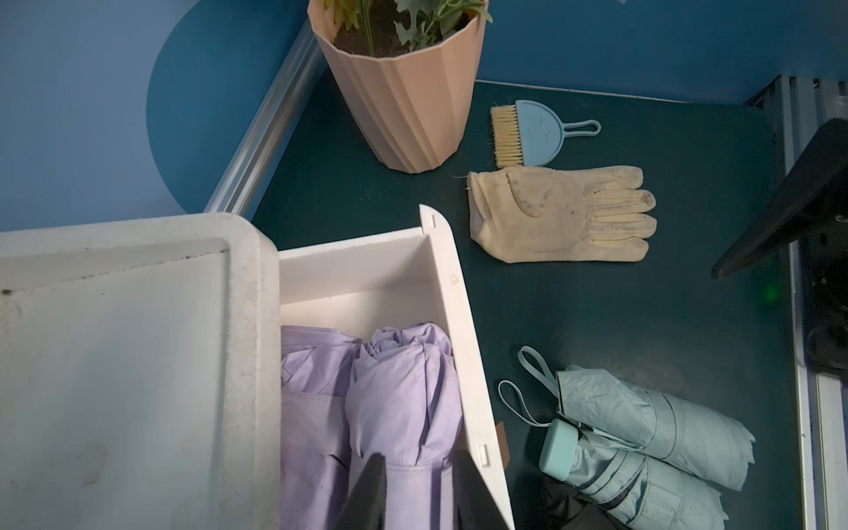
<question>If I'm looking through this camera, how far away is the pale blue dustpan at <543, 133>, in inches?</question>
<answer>18</answer>
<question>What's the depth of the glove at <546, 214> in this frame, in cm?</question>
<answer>41</answer>
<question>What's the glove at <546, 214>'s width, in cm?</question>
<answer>13</answer>
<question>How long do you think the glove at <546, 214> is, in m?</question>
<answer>0.23</answer>
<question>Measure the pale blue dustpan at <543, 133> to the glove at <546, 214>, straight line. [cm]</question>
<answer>13</answer>
